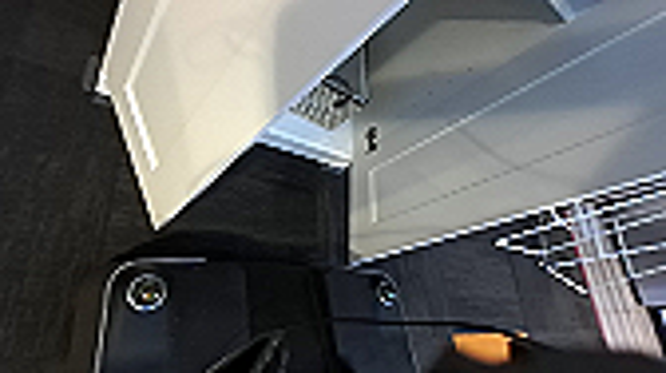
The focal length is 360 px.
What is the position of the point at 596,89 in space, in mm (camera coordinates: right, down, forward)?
(510, -204, 672)

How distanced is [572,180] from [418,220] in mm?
358

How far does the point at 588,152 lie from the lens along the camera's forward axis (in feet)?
2.143

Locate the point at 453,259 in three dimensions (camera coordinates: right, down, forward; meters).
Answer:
(0.555, 0.281, 1.571)

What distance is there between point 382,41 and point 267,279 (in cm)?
95.9

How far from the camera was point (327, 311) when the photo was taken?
75.5 cm

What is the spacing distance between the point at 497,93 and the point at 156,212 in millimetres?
809

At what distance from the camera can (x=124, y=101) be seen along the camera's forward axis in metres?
0.757

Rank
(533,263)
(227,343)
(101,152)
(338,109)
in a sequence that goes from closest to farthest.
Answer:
(227,343), (101,152), (338,109), (533,263)

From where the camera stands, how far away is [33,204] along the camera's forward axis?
71.1 centimetres

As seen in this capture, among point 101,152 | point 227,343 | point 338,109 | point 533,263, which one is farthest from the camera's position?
point 533,263

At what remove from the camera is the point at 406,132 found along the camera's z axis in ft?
3.455

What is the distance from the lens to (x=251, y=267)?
2.399 ft

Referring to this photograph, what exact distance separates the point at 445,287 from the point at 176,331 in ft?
3.888

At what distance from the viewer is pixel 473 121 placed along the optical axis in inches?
34.43

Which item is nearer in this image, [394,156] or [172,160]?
[172,160]

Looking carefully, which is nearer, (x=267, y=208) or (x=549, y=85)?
(x=549, y=85)

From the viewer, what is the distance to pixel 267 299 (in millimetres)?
718

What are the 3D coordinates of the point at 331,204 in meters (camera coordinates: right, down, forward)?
(0.010, 0.028, 1.256)

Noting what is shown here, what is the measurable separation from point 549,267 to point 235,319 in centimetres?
214.5

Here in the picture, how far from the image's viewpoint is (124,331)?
50.6 centimetres

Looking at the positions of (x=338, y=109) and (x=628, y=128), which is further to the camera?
(x=338, y=109)

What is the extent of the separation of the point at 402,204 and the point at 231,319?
1.834ft
